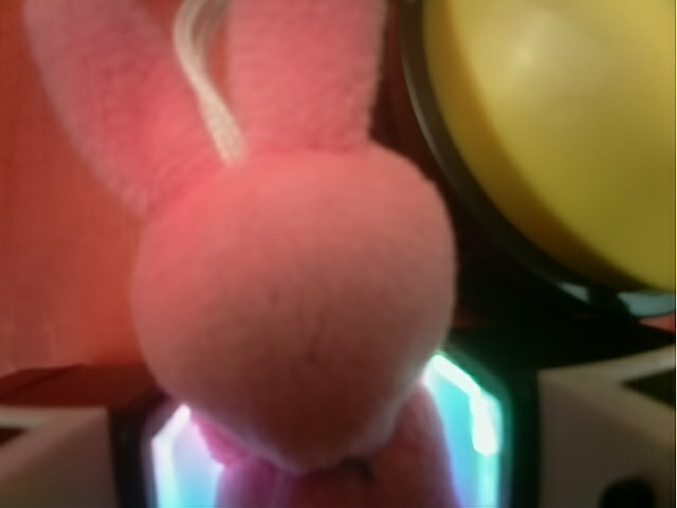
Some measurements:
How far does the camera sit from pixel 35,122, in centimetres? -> 6.5 centimetres
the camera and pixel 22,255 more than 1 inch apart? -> yes
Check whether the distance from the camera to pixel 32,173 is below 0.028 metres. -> no
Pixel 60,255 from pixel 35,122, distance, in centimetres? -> 2.8 centimetres
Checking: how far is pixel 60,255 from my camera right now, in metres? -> 0.065 metres
